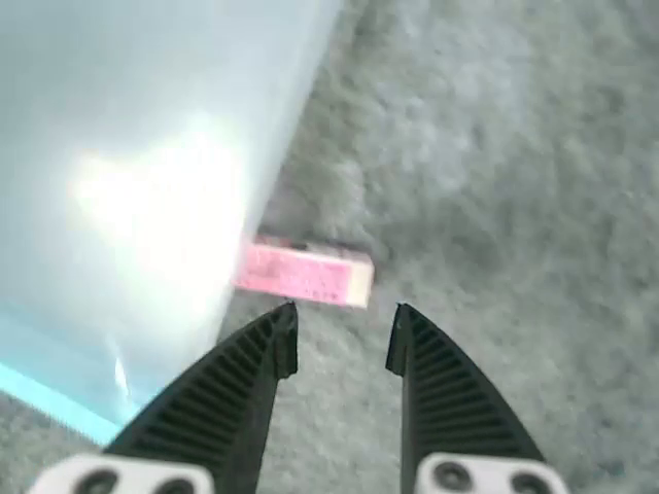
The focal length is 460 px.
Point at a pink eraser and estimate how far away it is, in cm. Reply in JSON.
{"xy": [304, 274], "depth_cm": 16.0}
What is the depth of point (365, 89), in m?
0.154
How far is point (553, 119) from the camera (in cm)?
15.8
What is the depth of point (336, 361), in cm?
18.5
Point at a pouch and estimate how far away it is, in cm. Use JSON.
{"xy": [135, 154], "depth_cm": 15.9}
